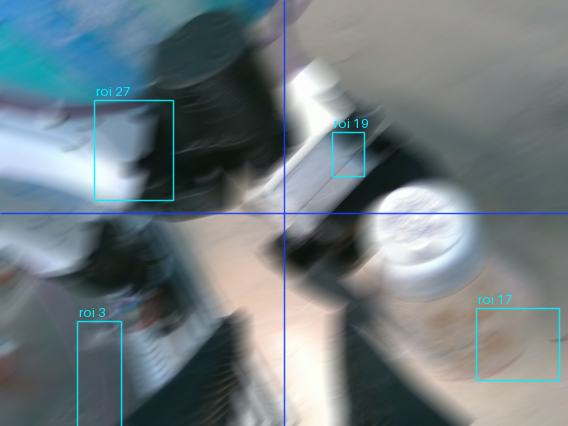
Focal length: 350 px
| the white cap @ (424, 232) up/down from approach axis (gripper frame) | 0.025 metres up |
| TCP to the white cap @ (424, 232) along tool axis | 0.011 metres |
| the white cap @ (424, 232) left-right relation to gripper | Right |
